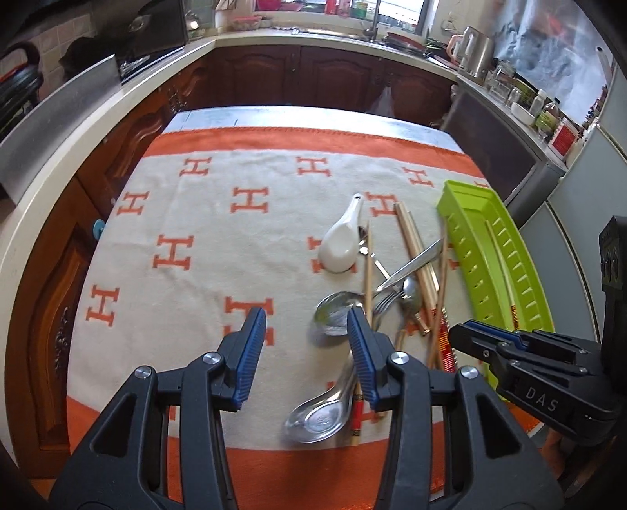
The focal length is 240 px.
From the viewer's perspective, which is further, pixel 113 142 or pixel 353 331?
pixel 113 142

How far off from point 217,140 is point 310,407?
0.394 meters

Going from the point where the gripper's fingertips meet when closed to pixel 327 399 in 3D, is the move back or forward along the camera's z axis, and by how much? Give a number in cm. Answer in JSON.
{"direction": "forward", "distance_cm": 3.7}

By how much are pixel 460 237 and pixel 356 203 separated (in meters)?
0.145

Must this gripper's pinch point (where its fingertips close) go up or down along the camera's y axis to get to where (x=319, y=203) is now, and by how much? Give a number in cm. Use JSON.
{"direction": "up", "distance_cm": 8.8}

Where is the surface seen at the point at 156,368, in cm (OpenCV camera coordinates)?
(-13.8, 11.2, 16.9)

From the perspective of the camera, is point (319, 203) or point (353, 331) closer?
point (353, 331)

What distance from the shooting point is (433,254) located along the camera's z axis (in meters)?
0.265

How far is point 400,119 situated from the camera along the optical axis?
0.996 m

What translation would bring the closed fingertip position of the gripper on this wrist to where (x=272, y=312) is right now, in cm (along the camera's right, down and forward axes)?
(-3.1, 2.6, 8.5)

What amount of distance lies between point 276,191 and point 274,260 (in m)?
0.102

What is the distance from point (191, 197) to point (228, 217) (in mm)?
66

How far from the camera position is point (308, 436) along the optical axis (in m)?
0.137

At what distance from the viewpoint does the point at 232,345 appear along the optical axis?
0.088 m

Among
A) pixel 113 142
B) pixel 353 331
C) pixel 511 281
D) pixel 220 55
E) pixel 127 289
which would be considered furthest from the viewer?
pixel 220 55

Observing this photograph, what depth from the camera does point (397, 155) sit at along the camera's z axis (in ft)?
1.259

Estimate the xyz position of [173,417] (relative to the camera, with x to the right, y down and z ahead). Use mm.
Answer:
(-116, 149, 147)

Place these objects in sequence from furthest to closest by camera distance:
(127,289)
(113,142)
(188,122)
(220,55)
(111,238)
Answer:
1. (220,55)
2. (188,122)
3. (113,142)
4. (111,238)
5. (127,289)

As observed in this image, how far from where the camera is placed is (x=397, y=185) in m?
0.336

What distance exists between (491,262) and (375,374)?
31.6 cm

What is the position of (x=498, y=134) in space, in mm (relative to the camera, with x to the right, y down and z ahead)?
(714, -419, 615)

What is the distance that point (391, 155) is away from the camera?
380 millimetres

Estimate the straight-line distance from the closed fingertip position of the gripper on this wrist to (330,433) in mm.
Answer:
104

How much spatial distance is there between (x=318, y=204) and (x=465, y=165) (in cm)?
36.4

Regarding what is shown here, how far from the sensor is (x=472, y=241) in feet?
0.789

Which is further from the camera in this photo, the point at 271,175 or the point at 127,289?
the point at 271,175

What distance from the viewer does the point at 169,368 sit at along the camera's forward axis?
0.172 meters
